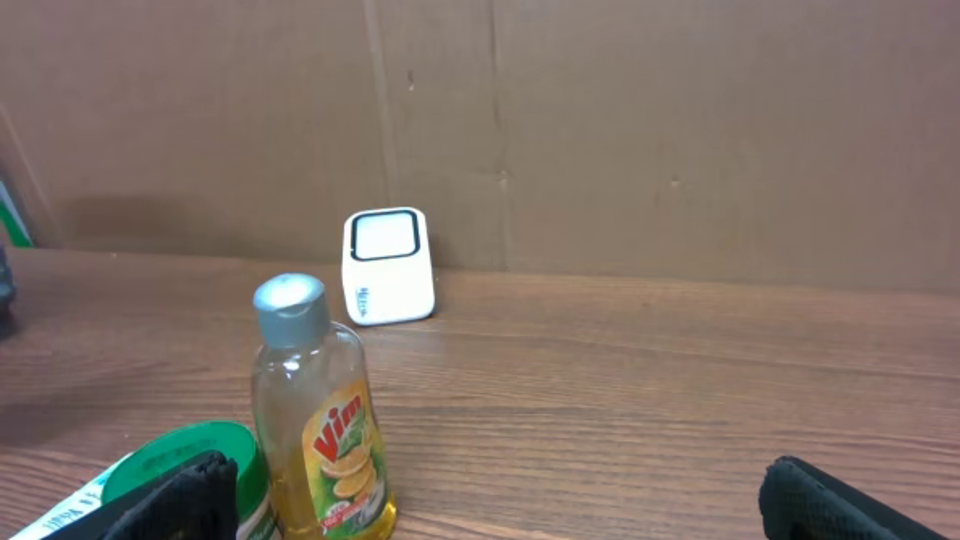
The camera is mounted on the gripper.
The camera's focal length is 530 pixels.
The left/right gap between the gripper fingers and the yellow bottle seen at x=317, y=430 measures four inches to the left.
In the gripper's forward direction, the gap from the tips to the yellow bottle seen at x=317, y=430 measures five inches.
